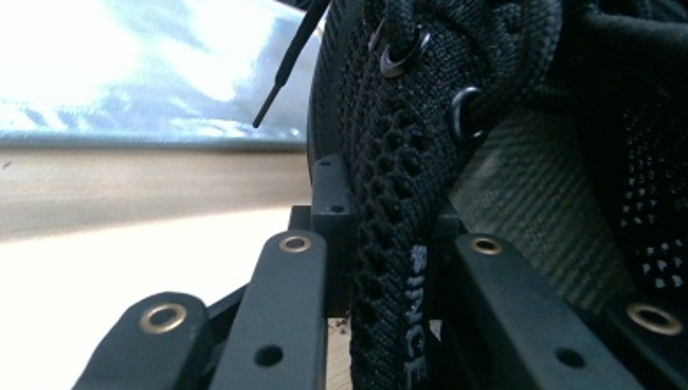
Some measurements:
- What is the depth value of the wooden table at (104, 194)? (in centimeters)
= 19.6
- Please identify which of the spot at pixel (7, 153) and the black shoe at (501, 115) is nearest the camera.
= black shoe at (501, 115)
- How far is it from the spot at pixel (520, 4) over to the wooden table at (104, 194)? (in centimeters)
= 20.4
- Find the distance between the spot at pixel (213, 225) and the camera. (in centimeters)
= 22.2
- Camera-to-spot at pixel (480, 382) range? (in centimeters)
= 6.5
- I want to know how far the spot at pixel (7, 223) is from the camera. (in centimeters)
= 16.3
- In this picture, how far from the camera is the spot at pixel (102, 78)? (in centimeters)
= 24.7
